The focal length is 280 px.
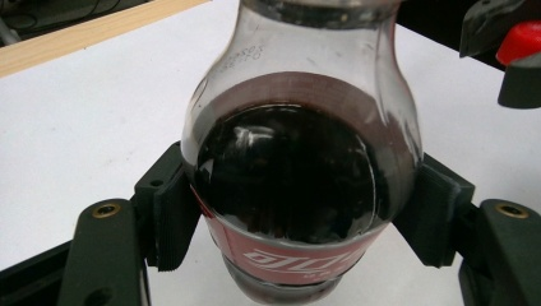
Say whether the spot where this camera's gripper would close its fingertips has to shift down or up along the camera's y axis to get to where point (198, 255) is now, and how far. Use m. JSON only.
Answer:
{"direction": "down", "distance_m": 0.070}

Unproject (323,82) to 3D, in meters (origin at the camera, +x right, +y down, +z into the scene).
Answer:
(0.012, -0.016, 0.062)

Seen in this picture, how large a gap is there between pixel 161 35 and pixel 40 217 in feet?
0.870

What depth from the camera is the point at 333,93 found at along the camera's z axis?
62mm

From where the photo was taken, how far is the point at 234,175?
0.065m

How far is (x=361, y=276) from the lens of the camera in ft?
0.684

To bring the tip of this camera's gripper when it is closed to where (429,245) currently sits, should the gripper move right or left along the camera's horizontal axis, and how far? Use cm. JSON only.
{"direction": "right", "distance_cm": 3.7}

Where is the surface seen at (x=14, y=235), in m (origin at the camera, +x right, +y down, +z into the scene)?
(-0.193, 0.062, 0.207)

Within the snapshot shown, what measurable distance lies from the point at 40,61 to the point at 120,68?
0.120 metres

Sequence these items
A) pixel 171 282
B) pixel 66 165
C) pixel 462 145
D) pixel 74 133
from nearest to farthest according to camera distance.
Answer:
pixel 171 282 < pixel 66 165 < pixel 74 133 < pixel 462 145

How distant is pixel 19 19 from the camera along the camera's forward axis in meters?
1.483

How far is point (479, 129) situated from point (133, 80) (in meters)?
0.398

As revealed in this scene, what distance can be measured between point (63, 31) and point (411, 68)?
495mm

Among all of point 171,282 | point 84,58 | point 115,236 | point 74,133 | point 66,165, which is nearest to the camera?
point 115,236

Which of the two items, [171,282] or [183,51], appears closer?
[171,282]

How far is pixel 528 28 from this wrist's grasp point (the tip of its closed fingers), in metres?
0.114

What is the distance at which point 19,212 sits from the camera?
21.8cm

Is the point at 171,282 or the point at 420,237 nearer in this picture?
the point at 420,237

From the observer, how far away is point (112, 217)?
0.219 ft

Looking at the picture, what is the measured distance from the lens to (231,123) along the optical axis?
0.216 ft

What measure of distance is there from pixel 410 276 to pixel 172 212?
0.677ft

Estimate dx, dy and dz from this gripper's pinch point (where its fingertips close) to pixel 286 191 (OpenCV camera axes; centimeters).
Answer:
(-0.6, 0.1, -5.0)

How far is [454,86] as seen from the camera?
14.00 inches

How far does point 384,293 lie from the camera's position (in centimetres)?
20.2

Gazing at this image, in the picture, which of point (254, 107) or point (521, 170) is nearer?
point (254, 107)

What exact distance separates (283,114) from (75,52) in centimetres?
38.6

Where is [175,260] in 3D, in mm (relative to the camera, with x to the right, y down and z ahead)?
(-27, 30, 78)
